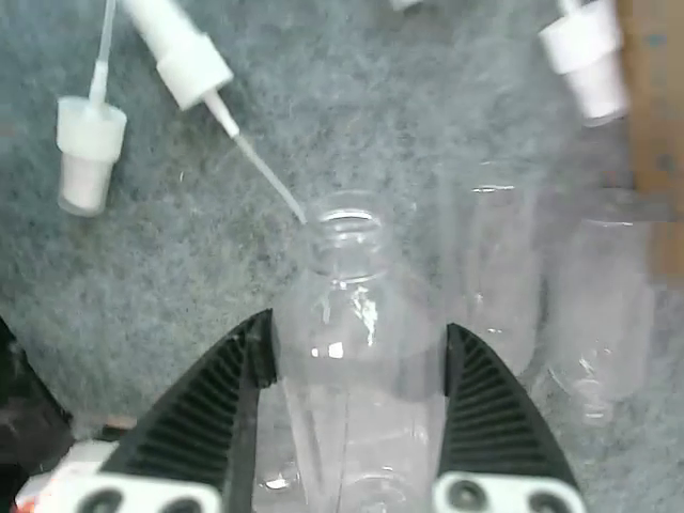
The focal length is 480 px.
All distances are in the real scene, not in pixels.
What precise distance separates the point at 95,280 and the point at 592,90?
225 mm

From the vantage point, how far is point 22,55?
181 mm

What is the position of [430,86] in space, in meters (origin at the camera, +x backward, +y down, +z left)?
(-0.189, -0.067, -0.031)

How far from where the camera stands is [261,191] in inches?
8.08

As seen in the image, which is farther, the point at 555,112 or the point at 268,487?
the point at 268,487

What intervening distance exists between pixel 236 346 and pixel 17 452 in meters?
0.21

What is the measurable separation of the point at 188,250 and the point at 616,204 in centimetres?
19.0

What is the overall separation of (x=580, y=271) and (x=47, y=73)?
239 millimetres

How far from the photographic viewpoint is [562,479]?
3.14 inches

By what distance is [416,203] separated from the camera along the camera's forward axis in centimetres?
21.0

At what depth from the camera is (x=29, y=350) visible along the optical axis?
234 millimetres

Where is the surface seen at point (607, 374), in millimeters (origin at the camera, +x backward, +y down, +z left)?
(-250, 61, -132)

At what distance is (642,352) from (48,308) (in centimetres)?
29.0

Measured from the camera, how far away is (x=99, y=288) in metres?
0.22

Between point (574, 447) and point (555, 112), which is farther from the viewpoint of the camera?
point (574, 447)

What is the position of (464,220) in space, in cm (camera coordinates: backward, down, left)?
(-21.3, -1.6, -5.0)

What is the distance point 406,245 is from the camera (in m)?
0.22

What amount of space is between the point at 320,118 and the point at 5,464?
0.773ft

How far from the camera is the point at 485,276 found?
22.5 cm

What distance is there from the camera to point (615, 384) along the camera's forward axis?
25.3cm

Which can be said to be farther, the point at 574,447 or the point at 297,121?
the point at 574,447
